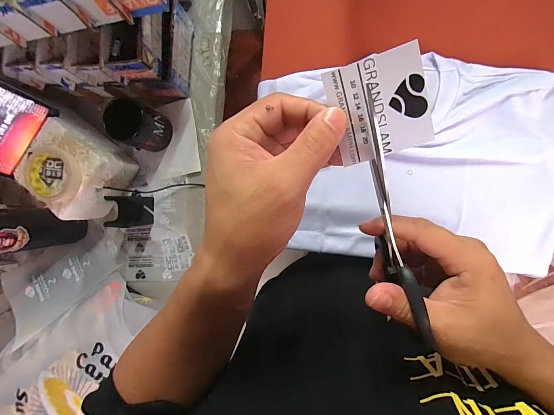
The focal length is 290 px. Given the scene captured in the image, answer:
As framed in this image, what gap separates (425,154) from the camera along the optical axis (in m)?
0.392

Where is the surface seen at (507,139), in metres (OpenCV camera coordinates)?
(0.293, -0.087, 0.368)

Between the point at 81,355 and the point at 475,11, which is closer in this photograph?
the point at 475,11

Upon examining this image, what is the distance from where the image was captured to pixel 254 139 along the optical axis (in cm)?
17.7

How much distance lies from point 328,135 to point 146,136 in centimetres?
47.5

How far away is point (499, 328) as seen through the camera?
190mm

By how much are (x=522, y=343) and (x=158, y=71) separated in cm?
58.4

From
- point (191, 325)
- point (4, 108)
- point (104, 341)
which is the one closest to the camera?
point (191, 325)

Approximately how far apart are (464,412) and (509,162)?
12.32 inches

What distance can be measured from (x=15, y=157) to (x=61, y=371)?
1.300ft

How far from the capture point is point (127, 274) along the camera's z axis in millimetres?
618

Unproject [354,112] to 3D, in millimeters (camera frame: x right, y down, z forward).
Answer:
(47, -58, 175)

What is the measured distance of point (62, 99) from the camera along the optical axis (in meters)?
0.602

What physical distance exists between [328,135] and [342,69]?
0.042 metres

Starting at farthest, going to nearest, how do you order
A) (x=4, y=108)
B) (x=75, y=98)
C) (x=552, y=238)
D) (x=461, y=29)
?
(x=75, y=98)
(x=4, y=108)
(x=461, y=29)
(x=552, y=238)

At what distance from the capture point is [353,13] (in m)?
0.427

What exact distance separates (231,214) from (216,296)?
0.205 feet

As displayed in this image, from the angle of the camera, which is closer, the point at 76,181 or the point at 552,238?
the point at 552,238

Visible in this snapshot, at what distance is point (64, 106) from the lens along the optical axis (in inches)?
24.02

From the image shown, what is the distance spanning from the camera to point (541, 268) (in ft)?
1.255

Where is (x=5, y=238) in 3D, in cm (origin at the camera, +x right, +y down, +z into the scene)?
(-45.3, 5.3, 48.2)

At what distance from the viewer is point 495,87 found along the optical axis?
0.368m
